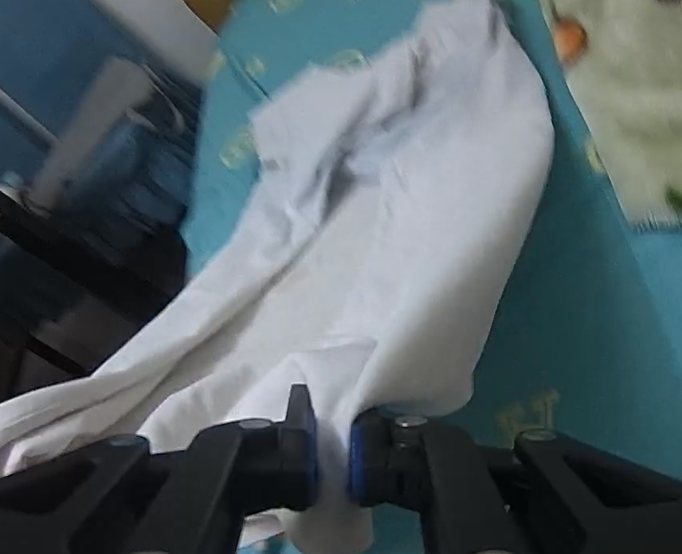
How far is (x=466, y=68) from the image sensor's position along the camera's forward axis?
0.511 m

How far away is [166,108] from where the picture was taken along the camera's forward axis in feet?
3.918

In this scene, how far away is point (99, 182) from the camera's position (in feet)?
3.765

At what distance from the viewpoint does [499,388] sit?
370 millimetres

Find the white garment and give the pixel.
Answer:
[394,209]

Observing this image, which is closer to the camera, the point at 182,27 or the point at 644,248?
the point at 644,248

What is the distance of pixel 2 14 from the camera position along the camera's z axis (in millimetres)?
1206

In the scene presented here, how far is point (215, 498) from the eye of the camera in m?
0.071

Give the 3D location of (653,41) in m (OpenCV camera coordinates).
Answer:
(0.206, -0.152, 0.328)

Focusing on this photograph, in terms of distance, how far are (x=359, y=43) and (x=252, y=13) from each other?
427mm

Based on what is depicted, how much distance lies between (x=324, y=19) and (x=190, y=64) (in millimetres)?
737

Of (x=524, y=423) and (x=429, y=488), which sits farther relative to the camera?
(x=524, y=423)

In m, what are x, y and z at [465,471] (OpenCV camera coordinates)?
(0.018, 0.028, 0.080)

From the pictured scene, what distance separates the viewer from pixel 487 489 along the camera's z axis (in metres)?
0.075

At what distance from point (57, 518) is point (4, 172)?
1715mm

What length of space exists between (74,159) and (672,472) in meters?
1.260

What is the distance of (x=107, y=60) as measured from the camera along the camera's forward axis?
4.384ft

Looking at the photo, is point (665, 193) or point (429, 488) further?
point (665, 193)
